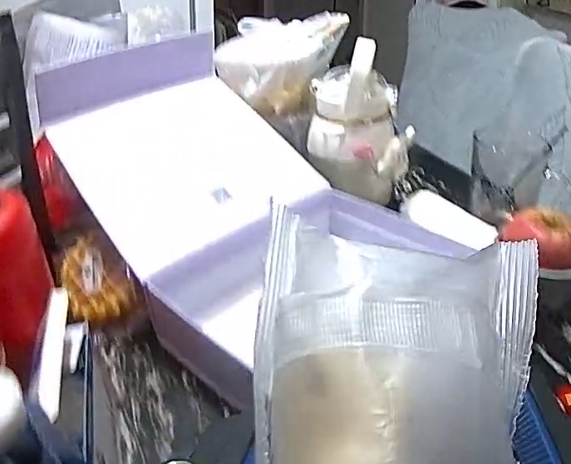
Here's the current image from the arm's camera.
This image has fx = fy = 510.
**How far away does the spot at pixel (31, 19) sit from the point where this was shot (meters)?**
approx. 0.591 meters

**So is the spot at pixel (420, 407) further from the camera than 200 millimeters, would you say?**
nope

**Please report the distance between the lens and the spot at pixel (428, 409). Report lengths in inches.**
approx. 3.2 inches

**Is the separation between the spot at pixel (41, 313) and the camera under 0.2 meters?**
nope

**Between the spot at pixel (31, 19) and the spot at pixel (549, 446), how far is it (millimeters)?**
approx. 728 millimeters

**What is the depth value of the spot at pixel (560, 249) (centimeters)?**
approx. 38.0 centimeters

